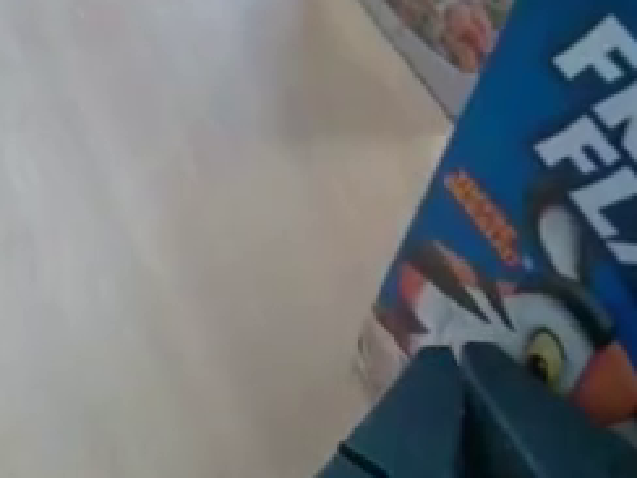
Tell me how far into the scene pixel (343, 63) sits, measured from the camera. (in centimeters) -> around 19.9 cm
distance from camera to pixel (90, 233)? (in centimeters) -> around 16.9 cm
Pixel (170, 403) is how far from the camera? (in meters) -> around 0.155 m
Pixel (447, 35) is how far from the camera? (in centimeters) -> around 17.6 cm
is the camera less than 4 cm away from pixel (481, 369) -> no
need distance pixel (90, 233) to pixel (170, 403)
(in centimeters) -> around 3.8 cm
